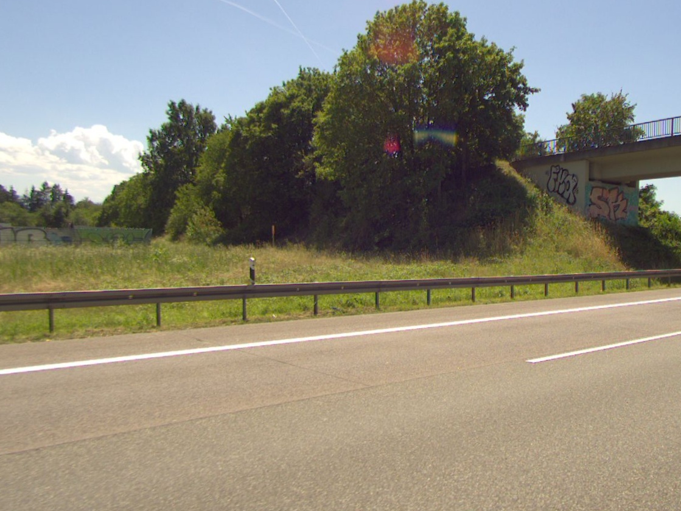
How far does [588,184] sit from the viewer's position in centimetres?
3708

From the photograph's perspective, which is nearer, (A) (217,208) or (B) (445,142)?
(B) (445,142)

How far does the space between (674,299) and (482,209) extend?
1786 centimetres

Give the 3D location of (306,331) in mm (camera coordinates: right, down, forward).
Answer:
(-616, 1357, 11306)

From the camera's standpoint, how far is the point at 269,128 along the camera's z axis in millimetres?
53598

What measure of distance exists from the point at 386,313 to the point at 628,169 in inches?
1121

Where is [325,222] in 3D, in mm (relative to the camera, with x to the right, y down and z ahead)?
(-1069, -2544, 47856)

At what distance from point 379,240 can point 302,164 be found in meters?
16.2

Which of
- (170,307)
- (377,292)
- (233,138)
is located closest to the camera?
(170,307)

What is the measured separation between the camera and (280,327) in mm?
11974

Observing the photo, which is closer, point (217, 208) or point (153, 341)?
point (153, 341)

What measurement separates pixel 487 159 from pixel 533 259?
14.2m

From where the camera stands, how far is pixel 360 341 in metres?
9.92

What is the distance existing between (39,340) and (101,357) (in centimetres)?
201

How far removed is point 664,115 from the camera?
32221mm

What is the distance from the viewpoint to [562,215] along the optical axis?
34645mm

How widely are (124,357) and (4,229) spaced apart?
47.5 meters

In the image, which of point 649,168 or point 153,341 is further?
point 649,168

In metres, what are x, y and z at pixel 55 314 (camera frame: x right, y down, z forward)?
(-6.26, 1.25, 13.88)

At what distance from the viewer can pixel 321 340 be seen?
1025 centimetres

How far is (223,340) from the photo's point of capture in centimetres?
1037

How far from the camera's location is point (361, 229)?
39.5 meters

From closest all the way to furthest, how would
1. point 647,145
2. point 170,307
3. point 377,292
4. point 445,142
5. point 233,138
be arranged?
point 170,307
point 377,292
point 647,145
point 445,142
point 233,138
